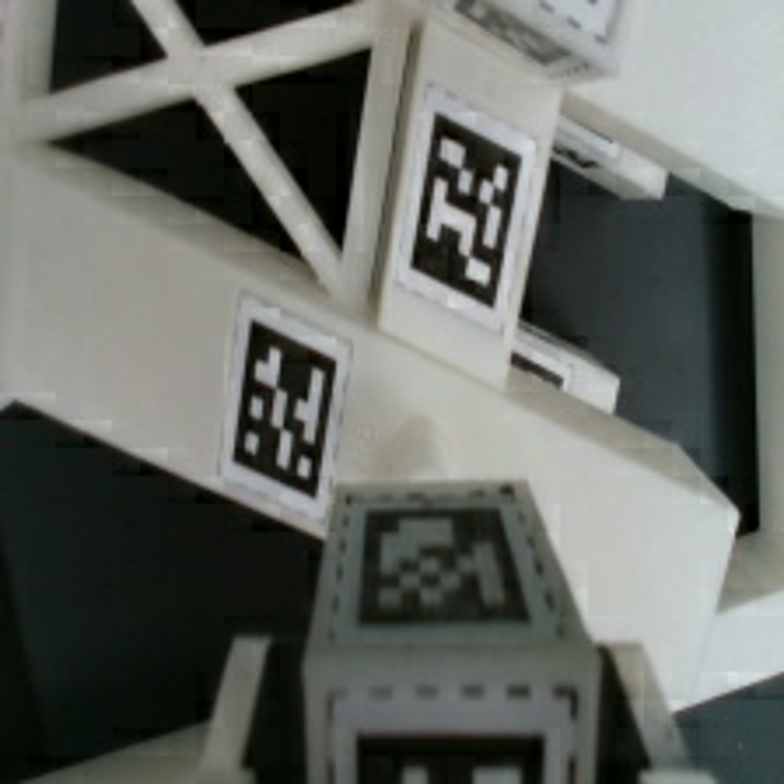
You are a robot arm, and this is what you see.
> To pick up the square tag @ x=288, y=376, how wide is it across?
Roughly 27 mm.
